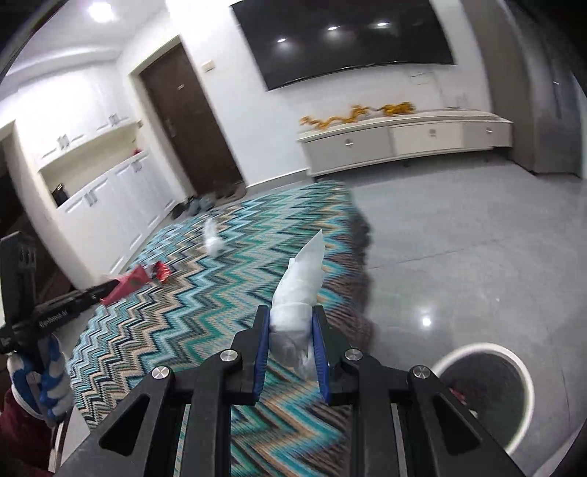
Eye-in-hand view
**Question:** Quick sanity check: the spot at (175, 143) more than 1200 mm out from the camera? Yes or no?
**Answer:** yes

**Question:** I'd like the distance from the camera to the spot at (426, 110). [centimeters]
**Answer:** 128 cm

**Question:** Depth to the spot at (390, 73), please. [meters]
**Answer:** 1.15 m

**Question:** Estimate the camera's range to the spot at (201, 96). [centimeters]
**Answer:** 188 cm

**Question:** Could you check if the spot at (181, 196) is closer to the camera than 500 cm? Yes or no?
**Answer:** yes

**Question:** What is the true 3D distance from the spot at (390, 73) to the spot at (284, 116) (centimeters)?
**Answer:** 92 cm

